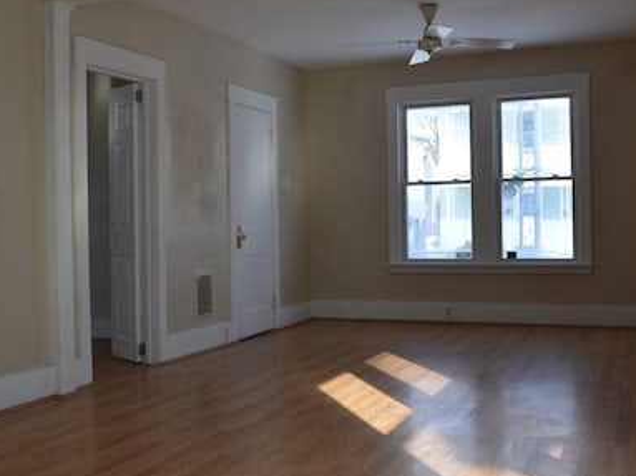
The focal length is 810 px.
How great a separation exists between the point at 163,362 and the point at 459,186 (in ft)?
12.5

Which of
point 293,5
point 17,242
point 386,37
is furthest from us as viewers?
point 386,37

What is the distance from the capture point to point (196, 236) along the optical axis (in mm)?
6729

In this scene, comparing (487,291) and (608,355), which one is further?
(487,291)

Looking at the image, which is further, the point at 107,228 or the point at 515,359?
the point at 107,228

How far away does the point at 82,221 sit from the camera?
17.5 feet

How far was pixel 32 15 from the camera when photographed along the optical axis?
498 centimetres

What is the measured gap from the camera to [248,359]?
6.40 metres

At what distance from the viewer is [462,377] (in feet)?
18.3

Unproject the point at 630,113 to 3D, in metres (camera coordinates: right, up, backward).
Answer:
(2.99, 1.19, -7.90)

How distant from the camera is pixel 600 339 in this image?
284 inches

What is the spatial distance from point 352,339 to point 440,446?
3.53m

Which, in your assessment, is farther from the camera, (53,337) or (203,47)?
(203,47)

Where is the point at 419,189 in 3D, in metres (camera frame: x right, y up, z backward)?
(1.07, 0.51, -8.67)

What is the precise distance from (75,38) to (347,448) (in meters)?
3.21

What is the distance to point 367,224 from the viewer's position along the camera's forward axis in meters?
8.83

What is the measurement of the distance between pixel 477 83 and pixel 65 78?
4.56 metres

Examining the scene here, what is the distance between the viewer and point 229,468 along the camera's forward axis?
359cm

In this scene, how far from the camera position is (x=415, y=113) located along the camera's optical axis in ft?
28.5

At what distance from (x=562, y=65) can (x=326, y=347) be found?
3685 millimetres

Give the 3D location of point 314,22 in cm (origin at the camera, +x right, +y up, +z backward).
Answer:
(-3, 179, -674)

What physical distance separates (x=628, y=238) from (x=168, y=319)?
14.8 ft

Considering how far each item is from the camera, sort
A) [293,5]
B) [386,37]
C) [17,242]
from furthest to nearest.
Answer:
[386,37], [293,5], [17,242]
